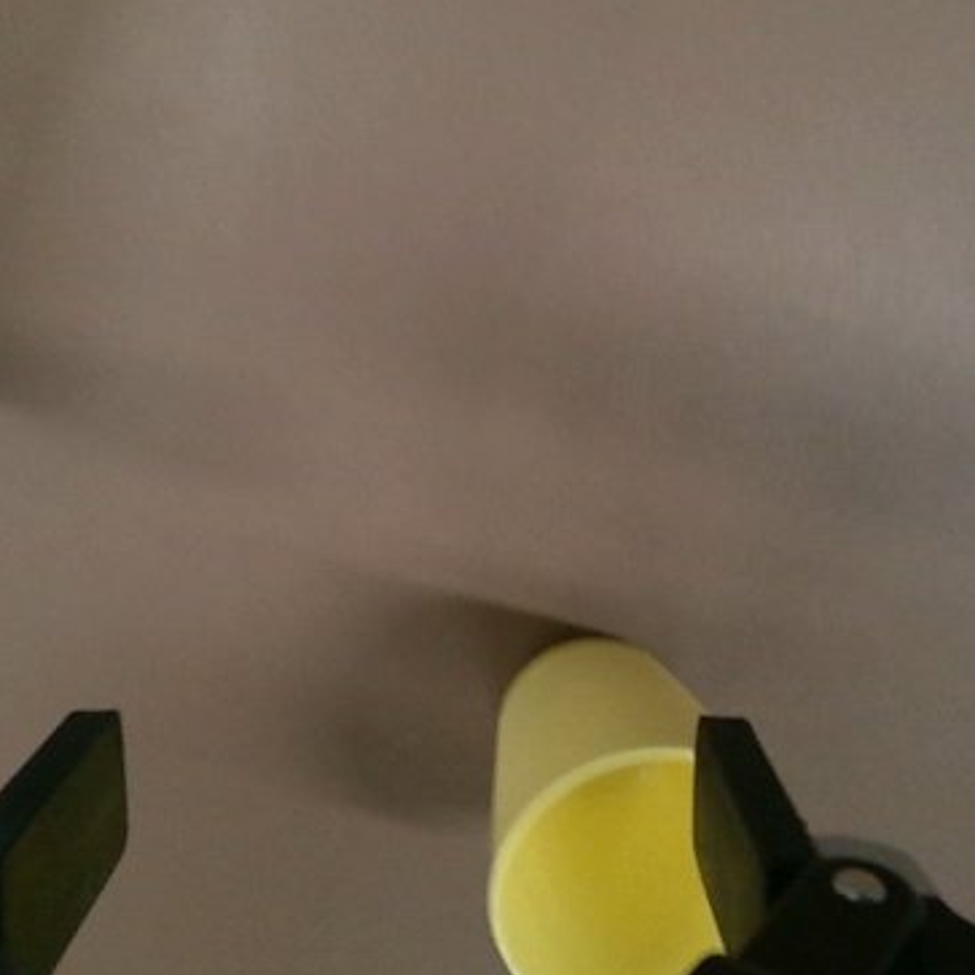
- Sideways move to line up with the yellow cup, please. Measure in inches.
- 1.7 inches right
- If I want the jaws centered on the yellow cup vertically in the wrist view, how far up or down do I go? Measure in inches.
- 3.3 inches down
